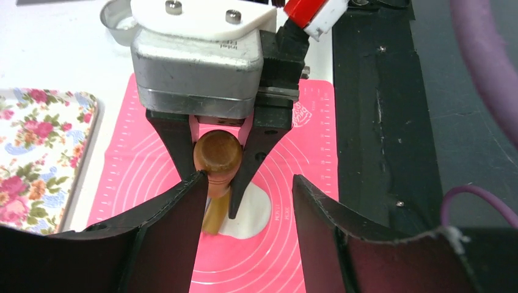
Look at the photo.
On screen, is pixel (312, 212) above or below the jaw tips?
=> below
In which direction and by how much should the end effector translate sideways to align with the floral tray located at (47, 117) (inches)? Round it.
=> left 11 in
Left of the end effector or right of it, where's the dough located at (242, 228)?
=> left
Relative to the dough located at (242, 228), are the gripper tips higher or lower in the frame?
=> higher
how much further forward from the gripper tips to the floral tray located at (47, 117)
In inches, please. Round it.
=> roughly 7 in
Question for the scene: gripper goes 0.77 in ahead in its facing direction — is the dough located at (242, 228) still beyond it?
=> yes
